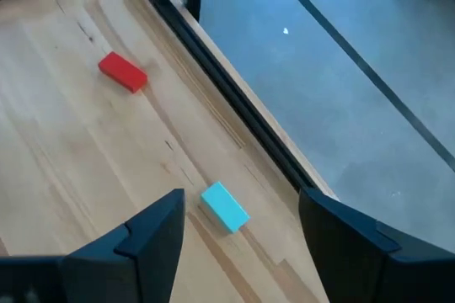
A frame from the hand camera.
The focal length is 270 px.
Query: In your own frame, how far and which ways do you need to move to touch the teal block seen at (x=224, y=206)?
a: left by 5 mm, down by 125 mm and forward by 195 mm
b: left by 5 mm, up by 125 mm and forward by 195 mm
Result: a
